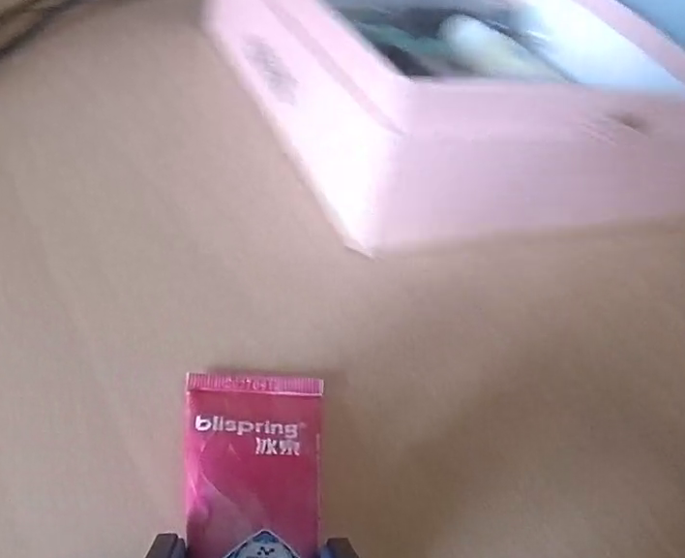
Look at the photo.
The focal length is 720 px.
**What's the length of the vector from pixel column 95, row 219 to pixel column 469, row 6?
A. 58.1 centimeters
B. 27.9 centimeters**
B

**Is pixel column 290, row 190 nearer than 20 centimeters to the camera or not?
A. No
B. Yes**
A

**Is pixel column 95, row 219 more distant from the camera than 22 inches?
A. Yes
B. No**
B

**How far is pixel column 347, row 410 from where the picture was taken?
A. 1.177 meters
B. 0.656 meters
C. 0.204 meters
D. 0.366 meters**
C

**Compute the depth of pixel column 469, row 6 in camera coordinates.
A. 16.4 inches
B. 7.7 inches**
A

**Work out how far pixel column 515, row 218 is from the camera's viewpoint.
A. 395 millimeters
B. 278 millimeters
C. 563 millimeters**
B

